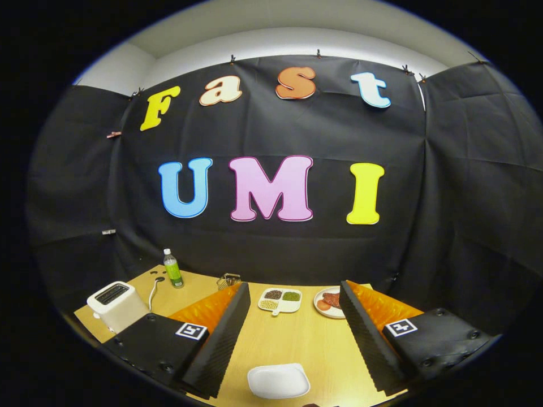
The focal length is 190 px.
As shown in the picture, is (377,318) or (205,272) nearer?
(377,318)

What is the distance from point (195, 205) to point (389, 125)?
1052 mm

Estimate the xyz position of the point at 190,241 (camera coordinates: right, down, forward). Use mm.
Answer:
(-429, 220, 887)

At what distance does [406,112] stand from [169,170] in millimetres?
1300

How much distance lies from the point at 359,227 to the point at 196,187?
0.788 metres

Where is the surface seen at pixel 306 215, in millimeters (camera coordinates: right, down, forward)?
(147, 56, 777)

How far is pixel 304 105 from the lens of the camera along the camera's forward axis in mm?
750

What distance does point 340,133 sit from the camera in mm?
734

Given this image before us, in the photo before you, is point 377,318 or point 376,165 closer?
point 377,318

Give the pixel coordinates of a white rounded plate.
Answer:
(278, 380)

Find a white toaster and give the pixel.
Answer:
(116, 305)

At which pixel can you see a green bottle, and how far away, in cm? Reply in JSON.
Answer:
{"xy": [174, 268], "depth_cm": 69.6}

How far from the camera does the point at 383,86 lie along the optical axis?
68.0 cm

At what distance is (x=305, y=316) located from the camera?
50.7cm

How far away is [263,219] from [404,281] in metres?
0.821

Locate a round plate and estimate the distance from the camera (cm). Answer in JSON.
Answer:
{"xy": [320, 298], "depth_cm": 59.0}

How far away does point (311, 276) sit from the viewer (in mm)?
797

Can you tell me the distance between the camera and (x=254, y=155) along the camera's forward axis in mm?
790

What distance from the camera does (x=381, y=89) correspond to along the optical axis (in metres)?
0.684

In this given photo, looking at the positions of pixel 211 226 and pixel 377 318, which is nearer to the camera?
pixel 377 318

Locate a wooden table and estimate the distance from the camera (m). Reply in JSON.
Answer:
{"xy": [291, 339], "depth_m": 0.402}

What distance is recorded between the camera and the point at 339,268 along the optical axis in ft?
2.558
